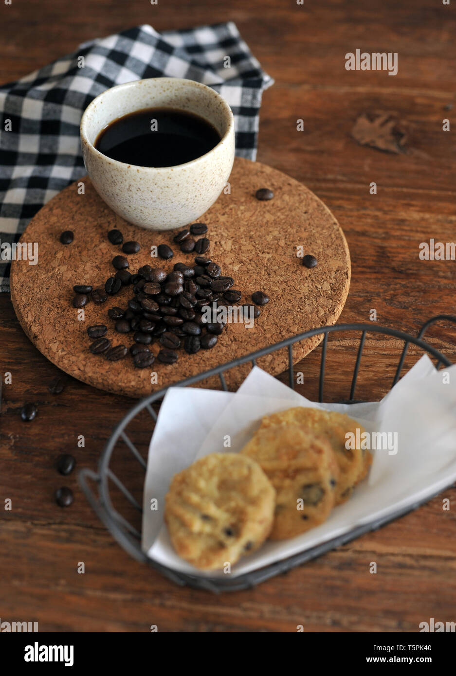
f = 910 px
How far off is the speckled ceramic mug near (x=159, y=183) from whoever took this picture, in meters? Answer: 0.525 meters
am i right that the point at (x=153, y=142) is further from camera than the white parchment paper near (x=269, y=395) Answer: yep
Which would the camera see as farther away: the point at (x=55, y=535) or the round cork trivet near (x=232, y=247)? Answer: the round cork trivet near (x=232, y=247)
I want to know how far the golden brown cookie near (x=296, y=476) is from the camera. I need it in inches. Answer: 16.8 inches
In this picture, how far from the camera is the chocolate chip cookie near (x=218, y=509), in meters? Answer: 0.420 meters
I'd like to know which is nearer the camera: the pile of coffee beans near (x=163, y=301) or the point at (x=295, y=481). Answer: the point at (x=295, y=481)
